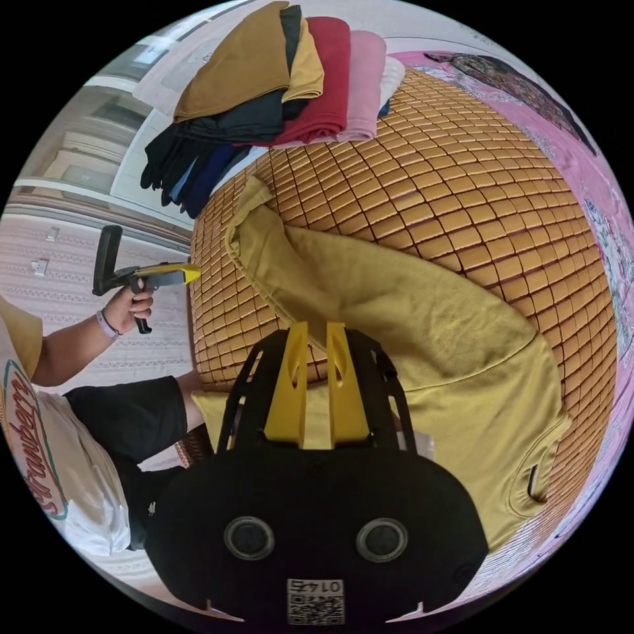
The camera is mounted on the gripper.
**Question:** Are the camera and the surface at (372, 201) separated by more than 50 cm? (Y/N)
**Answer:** N.

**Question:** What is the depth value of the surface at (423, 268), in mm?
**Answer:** 183 mm.

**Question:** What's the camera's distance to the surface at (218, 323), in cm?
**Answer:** 34.4 cm.

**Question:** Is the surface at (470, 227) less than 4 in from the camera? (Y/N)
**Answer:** N.

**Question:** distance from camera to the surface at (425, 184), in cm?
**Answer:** 18.4 cm.

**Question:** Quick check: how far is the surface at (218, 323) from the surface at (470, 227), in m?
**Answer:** 0.443 m.

